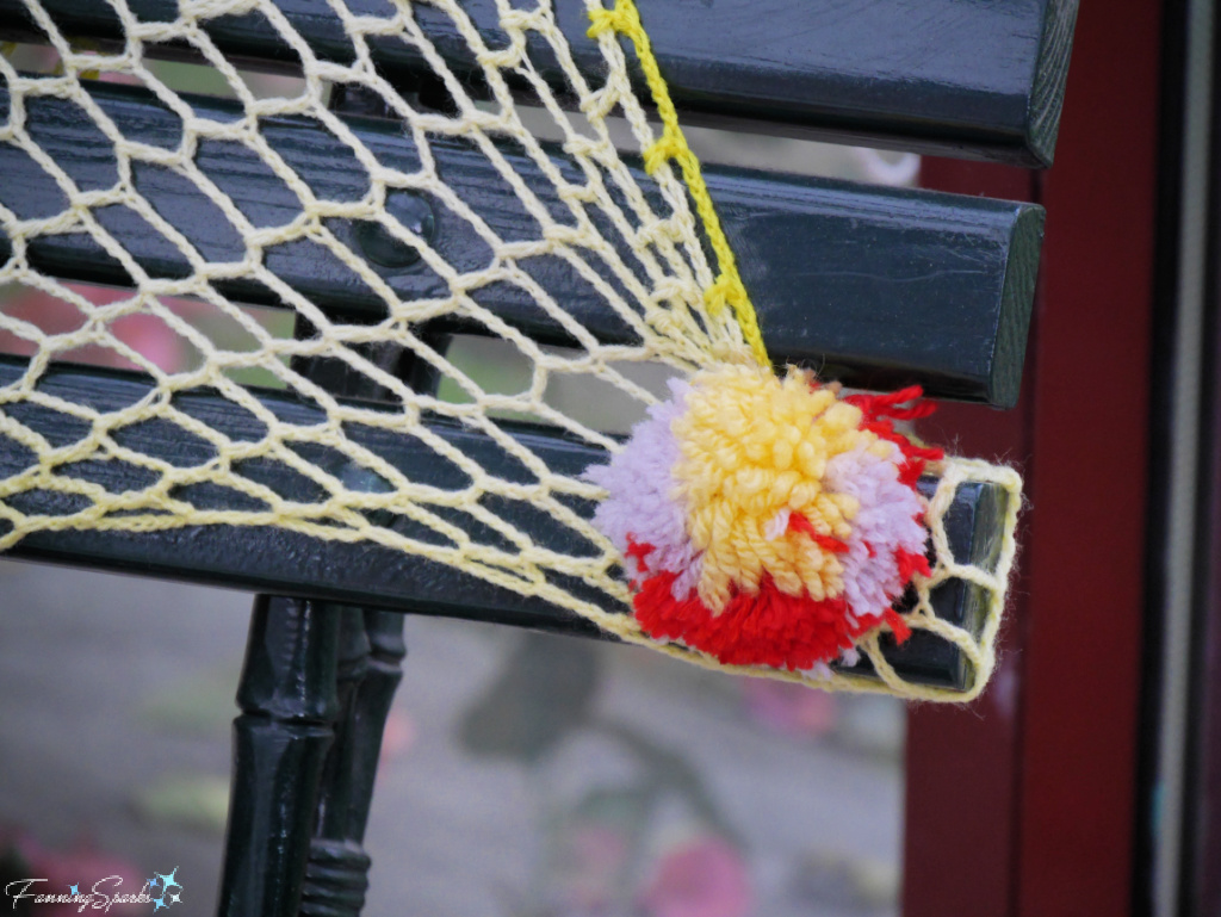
Pixel <830, 360> lies at roughly 41.8 cm from the camera.
From the screw head on bench located at <391, 245> to the pompom located at <768, 515> it is 13.2 cm.
Along the camera's viewing axis, pixel <577, 555> is 42.8 cm out.
